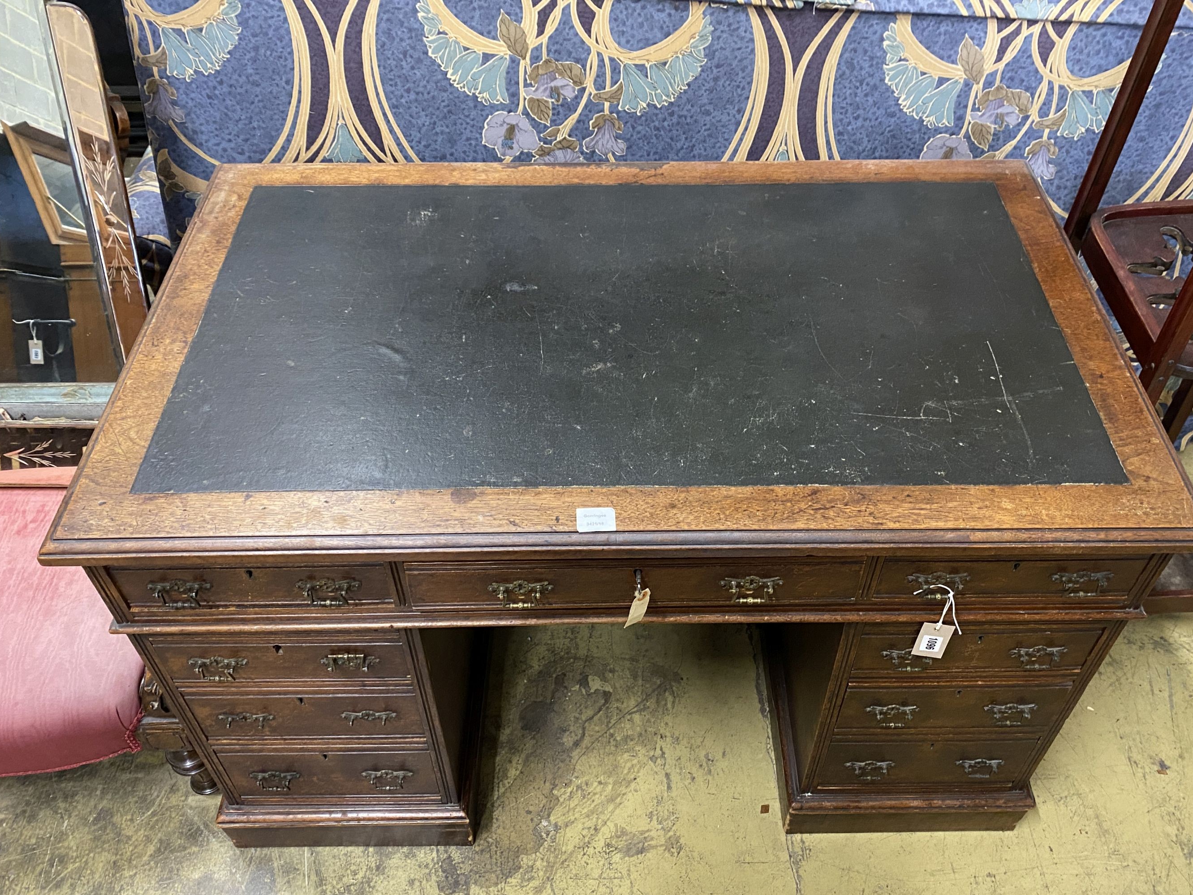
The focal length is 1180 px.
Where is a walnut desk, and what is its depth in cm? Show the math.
Location: (663, 404)
Edge pixels: (74, 484), (1179, 468)
Size in the image = sqrt((1179 - 74)**2 + (484 - 468)**2) = 1105 px
Actual size ~ 129.9 cm
Distance from the camera = focal length * actual size / size in the image = 1180 * 129.9 / 1105 = 138.7 cm
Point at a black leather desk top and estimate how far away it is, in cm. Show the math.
Location: (622, 343)
Edge pixels: (192, 343), (1059, 343)
Size in the image = 1059 - 192 = 867 px
Actual size ~ 103.5 cm
Distance from the camera = focal length * actual size / size in the image = 1180 * 103.5 / 867 = 140.9 cm
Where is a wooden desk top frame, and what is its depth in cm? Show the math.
Location: (637, 508)
Edge pixels: (97, 436), (1153, 420)
Size in the image = sqrt((1153 - 97)**2 + (436 - 420)**2) = 1056 px
Actual size ~ 112.0 cm
Distance from the camera = focal length * actual size / size in the image = 1180 * 112.0 / 1056 = 125.2 cm
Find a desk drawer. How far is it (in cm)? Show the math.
Location: (620, 586)
Edge pixels: (410, 586), (862, 578)
Size in the image = sqrt((862 - 410)**2 + (586 - 578)**2) = 452 px
Actual size ~ 50.0 cm
Distance from the camera = focal length * actual size / size in the image = 1180 * 50.0 / 452 = 130.5 cm
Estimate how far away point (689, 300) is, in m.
1.478
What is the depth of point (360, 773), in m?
1.594
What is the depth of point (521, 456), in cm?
129.4
